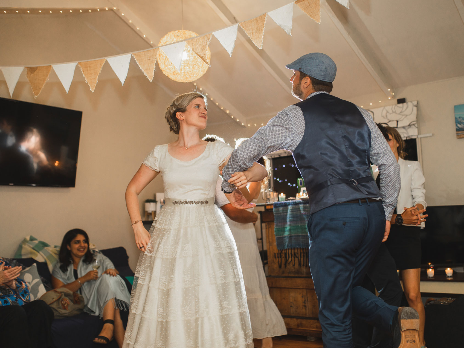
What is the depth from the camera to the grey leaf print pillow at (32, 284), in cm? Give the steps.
Edge pixels: (25, 268), (39, 298)
Actual span parallel to the image plane ≈ 29.1 cm
Apparent span = √((39 − 25)² + (298 − 268)²) = 33 px
Focal length ≈ 400 px
Distance = focal length × actual span / apparent span = 400 × 29.1 / 33 = 352.7 cm
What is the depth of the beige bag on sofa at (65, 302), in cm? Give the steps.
Edge pixels: (39, 298), (83, 298)
Actual span parallel to the image plane ≈ 38.0 cm
Apparent span = 83 − 39 = 44 px
Distance = focal length × actual span / apparent span = 400 × 38.0 / 44 = 345.5 cm
